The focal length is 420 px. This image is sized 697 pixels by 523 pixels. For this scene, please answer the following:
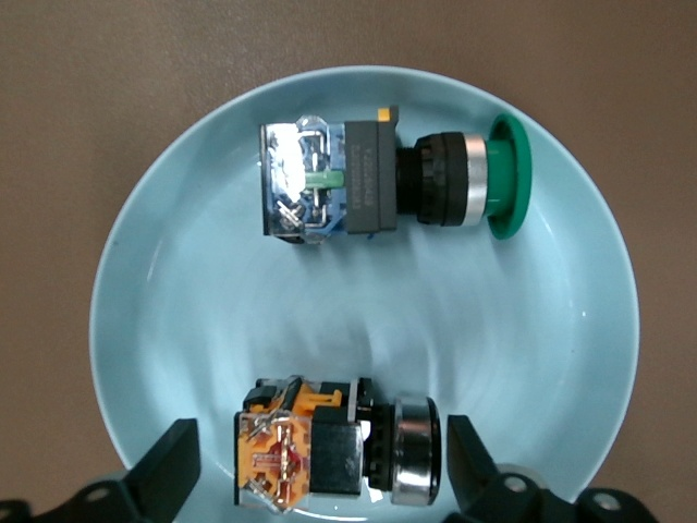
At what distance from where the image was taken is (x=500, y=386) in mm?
163

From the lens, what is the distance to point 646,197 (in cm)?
15.6

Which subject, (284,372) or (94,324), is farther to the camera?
(284,372)

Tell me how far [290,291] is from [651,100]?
0.148 m

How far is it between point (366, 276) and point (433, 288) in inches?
1.00

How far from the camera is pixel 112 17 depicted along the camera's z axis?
0.146 metres

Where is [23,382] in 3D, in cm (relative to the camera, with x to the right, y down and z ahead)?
(-12.8, 4.6, 16.3)

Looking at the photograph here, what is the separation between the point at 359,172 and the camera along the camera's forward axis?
122mm

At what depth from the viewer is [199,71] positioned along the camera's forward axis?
0.148m

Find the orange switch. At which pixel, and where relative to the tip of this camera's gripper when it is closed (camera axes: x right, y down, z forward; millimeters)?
(327, 447), offset (2, -4, -30)

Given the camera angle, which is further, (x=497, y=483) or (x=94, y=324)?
(x=94, y=324)

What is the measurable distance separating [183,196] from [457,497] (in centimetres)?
13.6

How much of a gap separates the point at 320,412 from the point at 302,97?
4.03 inches

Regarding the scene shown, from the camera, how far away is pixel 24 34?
0.479ft

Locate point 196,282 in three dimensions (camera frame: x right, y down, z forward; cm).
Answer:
(-5.7, 0.6, 15.5)

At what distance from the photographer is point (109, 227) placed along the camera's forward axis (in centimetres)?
15.5

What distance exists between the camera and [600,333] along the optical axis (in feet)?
0.490

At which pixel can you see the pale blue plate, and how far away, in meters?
(163,262), 0.152 meters

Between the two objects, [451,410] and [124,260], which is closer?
[124,260]
